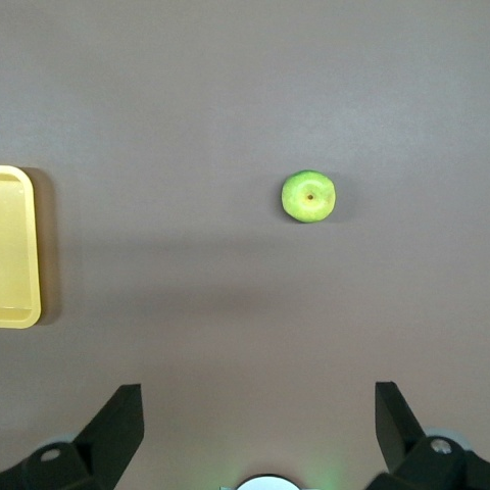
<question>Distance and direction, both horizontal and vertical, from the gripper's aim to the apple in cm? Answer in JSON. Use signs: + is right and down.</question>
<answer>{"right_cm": 4.8, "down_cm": -9.1}</answer>
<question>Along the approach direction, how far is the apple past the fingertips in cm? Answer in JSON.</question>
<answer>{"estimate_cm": 41.5}</answer>
